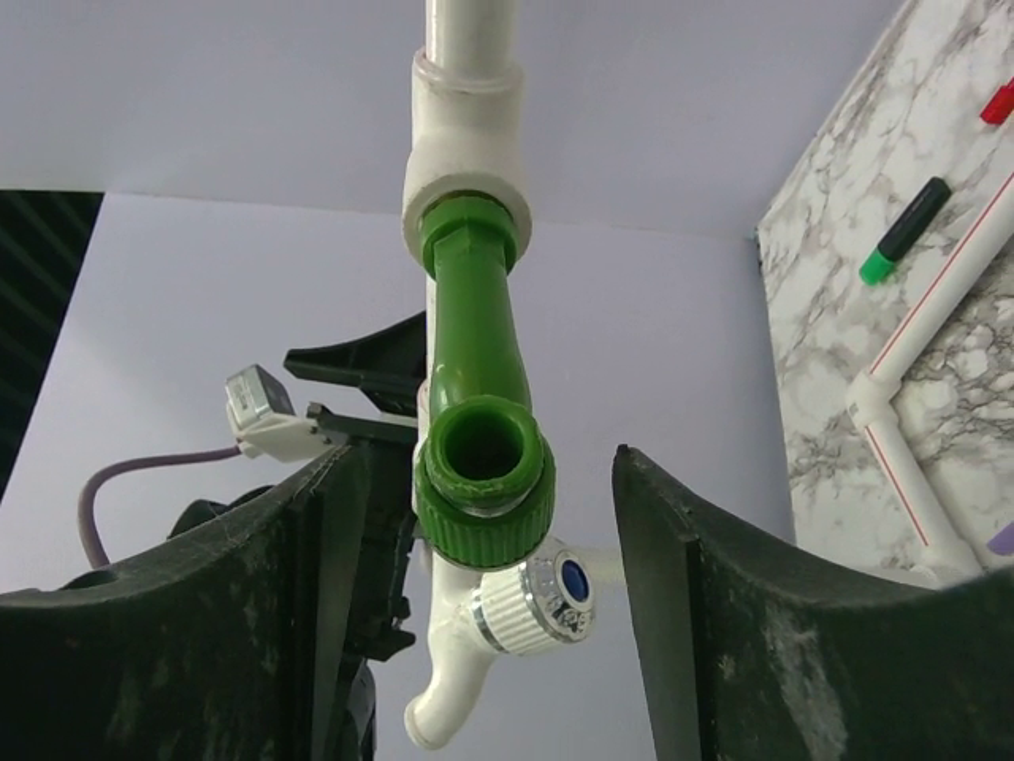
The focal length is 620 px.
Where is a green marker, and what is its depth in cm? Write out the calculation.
Pixel: (895, 244)
Endpoints: (865, 283), (945, 182)
Size in pixels = sqrt((945 - 865)^2 + (283 - 182)^2) = 129 px
True size: about 10.4 cm
Depth = focal length * true size / size in pixels = 620 * 10.4 / 129 = 50.0 cm
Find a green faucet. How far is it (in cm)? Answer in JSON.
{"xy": [484, 466], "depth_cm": 11.5}
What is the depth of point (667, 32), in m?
0.622
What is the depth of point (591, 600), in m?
0.222
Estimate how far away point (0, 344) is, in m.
2.408
